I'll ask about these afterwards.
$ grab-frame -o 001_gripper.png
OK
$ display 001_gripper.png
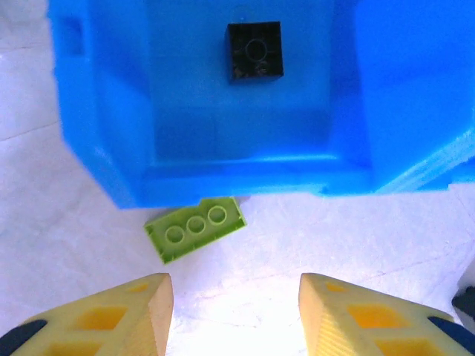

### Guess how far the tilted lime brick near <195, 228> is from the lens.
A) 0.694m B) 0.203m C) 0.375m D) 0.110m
B

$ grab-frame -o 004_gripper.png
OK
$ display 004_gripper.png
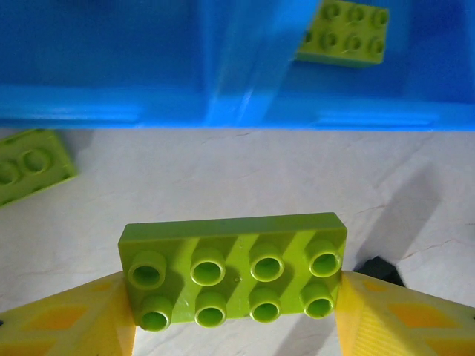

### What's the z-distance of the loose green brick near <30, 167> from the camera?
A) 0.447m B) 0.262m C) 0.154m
C

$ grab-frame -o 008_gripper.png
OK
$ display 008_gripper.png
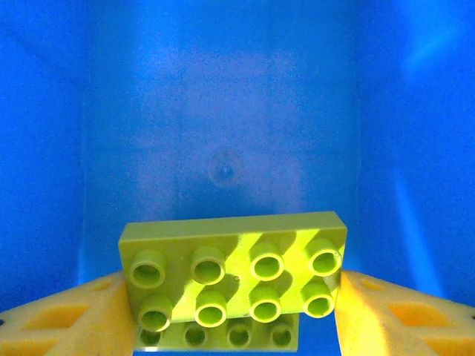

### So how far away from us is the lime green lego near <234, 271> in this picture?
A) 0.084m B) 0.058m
A

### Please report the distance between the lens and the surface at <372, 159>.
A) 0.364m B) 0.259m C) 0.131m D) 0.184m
C

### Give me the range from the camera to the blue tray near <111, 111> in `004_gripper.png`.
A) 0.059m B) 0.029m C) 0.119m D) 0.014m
C

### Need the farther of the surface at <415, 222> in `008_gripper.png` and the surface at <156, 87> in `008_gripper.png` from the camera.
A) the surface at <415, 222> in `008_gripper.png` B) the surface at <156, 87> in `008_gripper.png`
B

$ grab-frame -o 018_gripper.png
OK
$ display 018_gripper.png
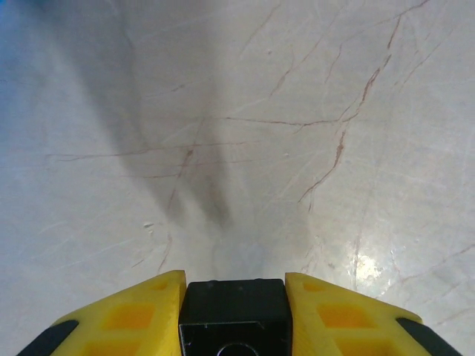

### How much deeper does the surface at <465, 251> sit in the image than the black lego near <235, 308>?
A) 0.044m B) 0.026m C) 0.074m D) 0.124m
B

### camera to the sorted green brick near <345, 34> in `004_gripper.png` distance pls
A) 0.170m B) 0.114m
A

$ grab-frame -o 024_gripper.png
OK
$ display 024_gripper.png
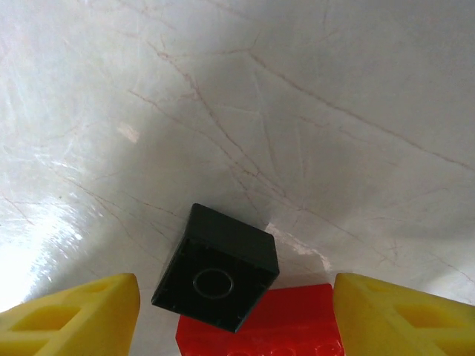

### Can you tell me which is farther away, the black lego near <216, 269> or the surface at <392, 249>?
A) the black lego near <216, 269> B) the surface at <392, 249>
B

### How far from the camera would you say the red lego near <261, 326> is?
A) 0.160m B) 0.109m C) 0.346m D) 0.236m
B

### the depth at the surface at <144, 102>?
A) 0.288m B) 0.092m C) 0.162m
B

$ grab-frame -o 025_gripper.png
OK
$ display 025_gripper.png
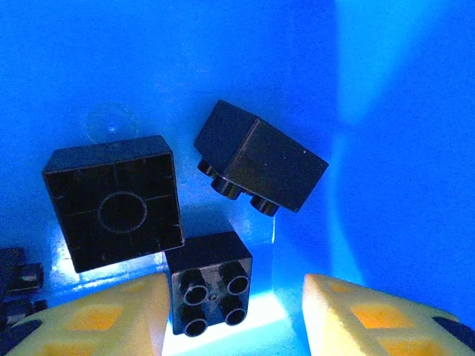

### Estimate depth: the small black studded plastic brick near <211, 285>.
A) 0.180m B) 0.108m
B

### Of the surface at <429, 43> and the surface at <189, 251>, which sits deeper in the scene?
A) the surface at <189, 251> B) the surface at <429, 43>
A

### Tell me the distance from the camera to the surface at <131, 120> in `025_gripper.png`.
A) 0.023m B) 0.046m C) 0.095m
C

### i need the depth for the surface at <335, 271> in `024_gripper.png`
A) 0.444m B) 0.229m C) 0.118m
C

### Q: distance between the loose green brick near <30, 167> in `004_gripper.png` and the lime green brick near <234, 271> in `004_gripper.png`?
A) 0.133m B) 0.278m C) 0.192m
A

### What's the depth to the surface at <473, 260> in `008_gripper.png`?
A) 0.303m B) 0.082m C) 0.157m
B

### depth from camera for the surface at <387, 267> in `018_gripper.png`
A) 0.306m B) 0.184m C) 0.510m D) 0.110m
D

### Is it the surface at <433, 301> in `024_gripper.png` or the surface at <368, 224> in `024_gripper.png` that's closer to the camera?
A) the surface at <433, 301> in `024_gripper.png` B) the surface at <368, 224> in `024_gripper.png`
A

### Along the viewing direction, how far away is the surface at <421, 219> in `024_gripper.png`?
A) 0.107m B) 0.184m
A

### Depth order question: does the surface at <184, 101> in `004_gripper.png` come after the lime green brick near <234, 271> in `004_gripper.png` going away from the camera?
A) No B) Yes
B

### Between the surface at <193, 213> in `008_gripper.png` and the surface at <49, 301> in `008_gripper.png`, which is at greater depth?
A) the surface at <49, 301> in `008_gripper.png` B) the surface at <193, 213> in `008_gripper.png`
B

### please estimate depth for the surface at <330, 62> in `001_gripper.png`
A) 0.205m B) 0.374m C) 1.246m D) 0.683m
A

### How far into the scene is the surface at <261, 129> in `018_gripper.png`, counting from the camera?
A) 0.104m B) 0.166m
A

